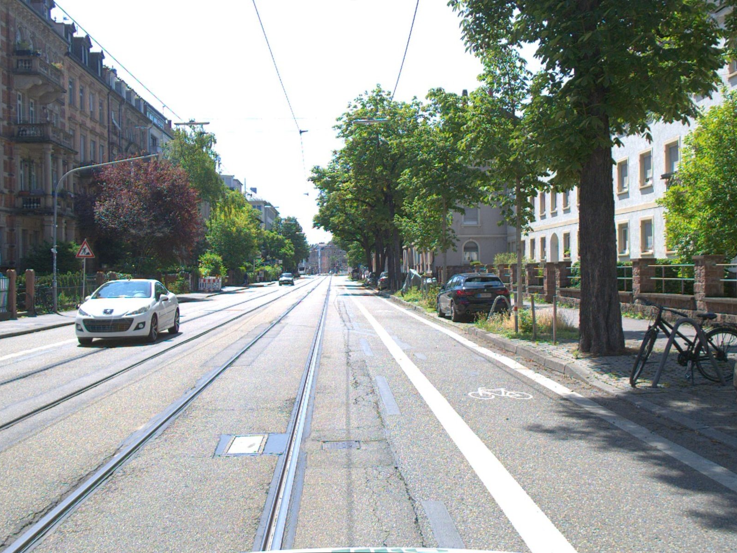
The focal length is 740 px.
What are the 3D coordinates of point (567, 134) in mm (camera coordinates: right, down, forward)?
(3165, -2153, 11923)

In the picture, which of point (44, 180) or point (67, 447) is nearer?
point (67, 447)

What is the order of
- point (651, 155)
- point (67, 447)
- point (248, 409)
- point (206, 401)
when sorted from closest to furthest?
point (67, 447)
point (248, 409)
point (206, 401)
point (651, 155)

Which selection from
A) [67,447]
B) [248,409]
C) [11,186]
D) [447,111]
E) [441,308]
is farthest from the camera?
[11,186]

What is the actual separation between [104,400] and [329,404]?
8.72 ft

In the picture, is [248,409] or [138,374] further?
[138,374]

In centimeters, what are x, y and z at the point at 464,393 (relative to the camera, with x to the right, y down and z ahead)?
(113, 133, 888)

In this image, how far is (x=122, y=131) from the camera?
61206 mm

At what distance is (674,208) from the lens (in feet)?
68.9

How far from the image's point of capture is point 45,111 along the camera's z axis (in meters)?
45.0

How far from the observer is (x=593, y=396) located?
8.88 meters

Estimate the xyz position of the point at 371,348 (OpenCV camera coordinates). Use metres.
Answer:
(0.07, 1.29, 14.03)

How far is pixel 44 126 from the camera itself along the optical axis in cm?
4031

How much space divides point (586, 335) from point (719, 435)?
537 centimetres

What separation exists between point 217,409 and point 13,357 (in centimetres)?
702

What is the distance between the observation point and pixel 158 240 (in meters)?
47.3

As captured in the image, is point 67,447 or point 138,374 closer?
point 67,447

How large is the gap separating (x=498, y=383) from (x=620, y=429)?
283cm

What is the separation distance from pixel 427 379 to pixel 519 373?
60.7 inches

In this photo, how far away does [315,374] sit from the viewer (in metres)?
10.4

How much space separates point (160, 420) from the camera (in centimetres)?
751

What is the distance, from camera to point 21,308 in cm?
2674

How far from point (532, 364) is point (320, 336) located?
19.6 feet
